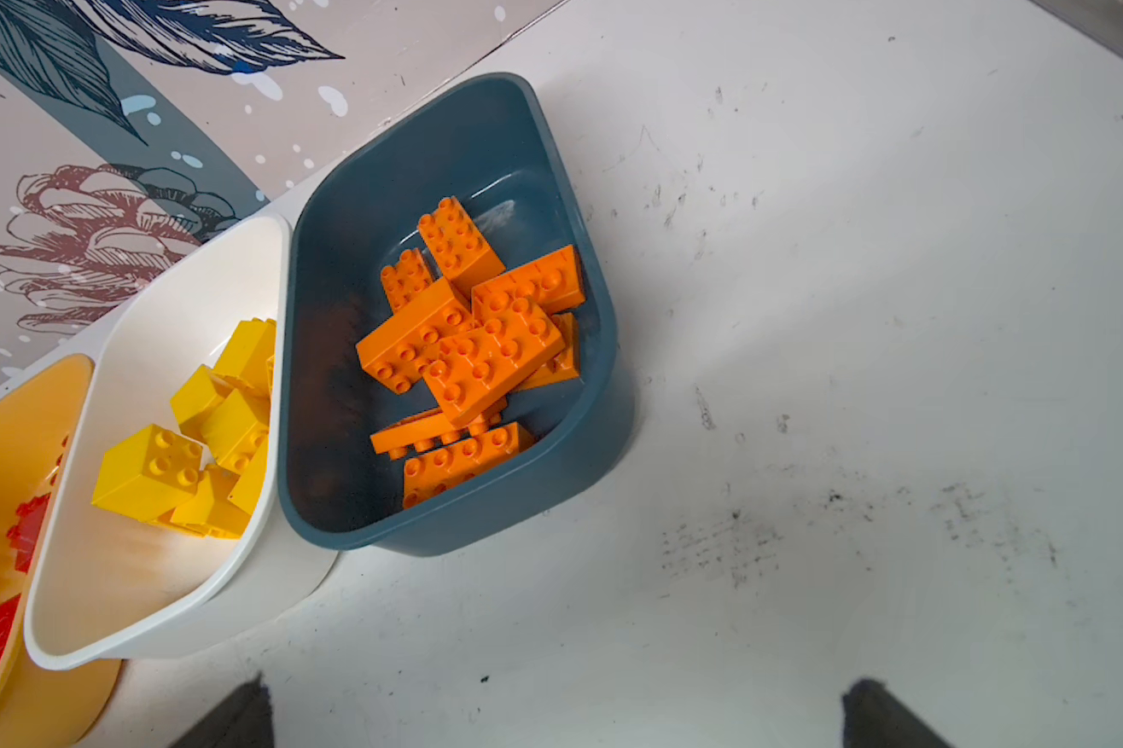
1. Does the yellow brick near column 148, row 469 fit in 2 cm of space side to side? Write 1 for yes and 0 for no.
0
